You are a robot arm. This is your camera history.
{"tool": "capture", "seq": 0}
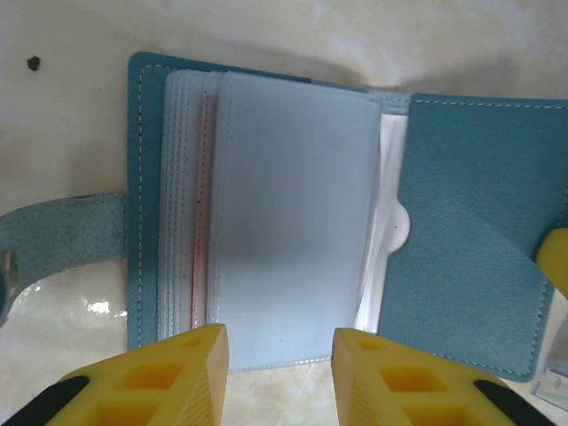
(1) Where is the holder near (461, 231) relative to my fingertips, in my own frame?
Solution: 6.9 cm right / 0.9 cm up / 4.8 cm forward
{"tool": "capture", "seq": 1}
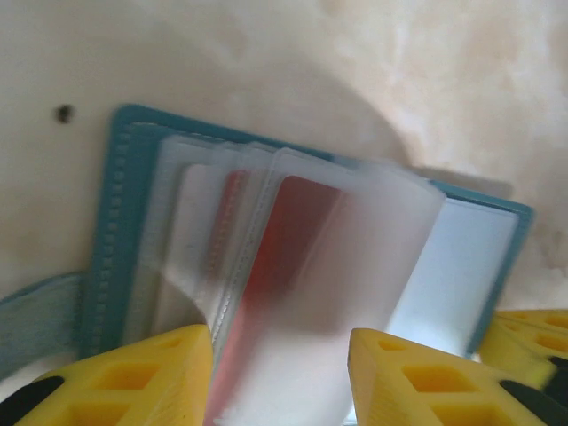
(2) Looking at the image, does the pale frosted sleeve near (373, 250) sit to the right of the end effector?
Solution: yes
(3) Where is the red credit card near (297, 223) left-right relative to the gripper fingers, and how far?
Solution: 0.5 cm right
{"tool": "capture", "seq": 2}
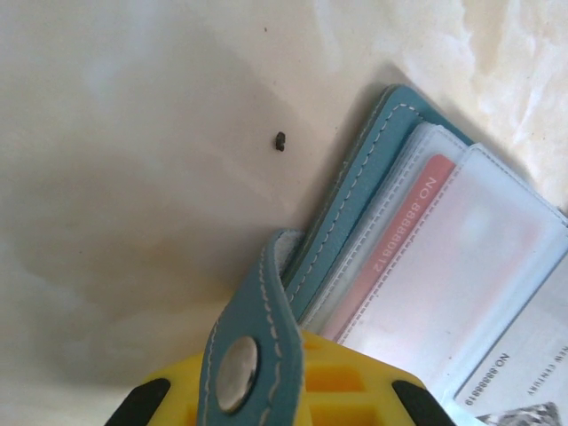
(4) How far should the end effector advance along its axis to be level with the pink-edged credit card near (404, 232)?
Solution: approx. 1.0 cm
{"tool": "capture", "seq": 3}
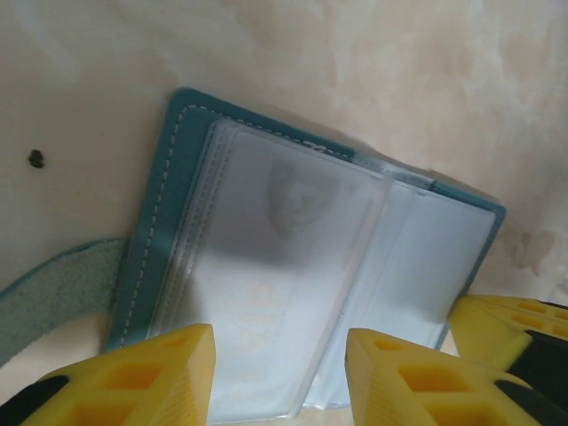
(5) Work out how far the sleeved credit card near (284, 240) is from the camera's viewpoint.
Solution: approx. 10.8 cm
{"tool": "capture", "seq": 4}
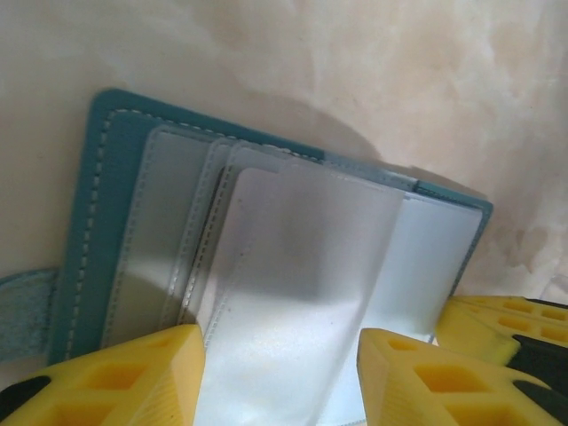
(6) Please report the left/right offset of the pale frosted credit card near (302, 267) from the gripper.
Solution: 0.6 cm right
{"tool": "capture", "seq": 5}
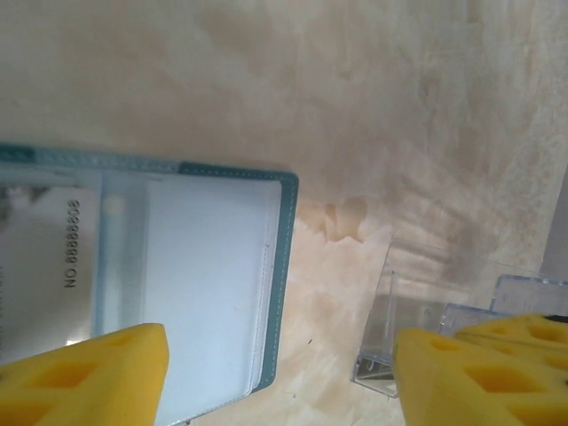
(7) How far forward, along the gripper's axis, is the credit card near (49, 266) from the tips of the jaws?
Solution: approx. 1.1 cm
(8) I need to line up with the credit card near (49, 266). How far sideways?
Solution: 6.5 cm left
